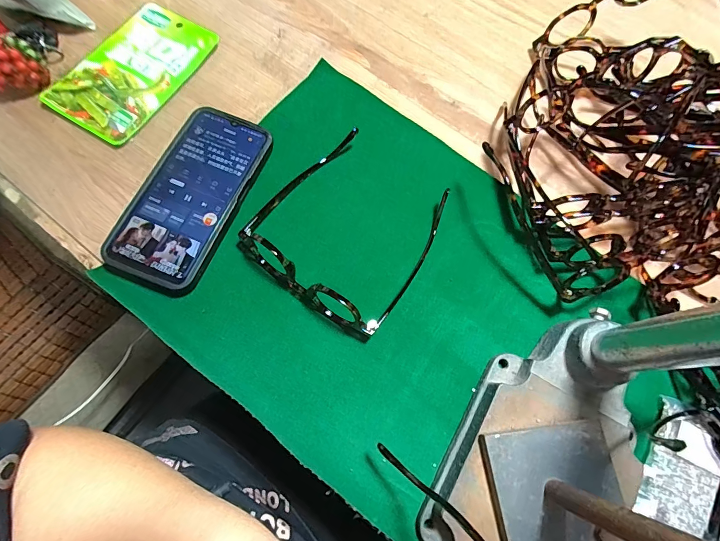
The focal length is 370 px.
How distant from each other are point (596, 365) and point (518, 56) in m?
0.33

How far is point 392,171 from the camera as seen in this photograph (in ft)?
1.16

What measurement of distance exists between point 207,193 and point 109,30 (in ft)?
0.87

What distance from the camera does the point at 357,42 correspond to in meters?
0.41

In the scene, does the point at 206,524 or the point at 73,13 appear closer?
the point at 206,524

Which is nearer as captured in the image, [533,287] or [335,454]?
[335,454]

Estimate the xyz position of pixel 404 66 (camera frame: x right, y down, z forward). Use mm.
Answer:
(47, -217, 396)

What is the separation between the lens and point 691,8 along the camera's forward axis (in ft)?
1.38

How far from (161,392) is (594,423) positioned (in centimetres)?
99.1

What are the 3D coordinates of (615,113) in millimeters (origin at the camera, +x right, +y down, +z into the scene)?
(218, -134, 317)

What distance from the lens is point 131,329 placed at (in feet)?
2.64

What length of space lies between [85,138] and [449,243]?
352 mm

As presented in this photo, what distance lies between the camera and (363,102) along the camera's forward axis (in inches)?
14.75

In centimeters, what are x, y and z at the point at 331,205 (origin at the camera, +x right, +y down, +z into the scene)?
(-2.6, -5.9, 33.9)

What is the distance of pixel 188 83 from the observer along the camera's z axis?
0.38 meters

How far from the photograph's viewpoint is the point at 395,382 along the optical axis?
291mm

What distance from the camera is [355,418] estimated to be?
281mm

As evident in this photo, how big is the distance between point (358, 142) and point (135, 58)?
25.0 centimetres

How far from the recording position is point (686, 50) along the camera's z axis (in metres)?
0.29

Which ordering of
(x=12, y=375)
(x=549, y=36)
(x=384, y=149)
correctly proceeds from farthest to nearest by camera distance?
(x=12, y=375) → (x=549, y=36) → (x=384, y=149)

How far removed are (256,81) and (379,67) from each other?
0.422ft

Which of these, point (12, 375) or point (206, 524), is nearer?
point (206, 524)

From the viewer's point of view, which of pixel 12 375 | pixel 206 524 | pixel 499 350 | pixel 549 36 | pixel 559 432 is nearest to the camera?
pixel 206 524
